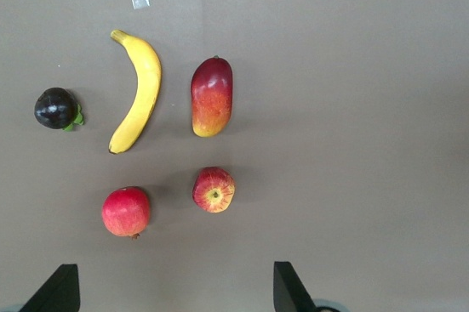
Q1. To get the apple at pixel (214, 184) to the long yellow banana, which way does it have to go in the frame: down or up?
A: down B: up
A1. B: up

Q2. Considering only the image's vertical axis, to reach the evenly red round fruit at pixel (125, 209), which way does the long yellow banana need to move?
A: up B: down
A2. B: down

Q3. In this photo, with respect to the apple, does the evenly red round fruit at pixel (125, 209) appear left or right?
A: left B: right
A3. A: left

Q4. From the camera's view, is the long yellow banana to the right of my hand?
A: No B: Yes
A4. A: No

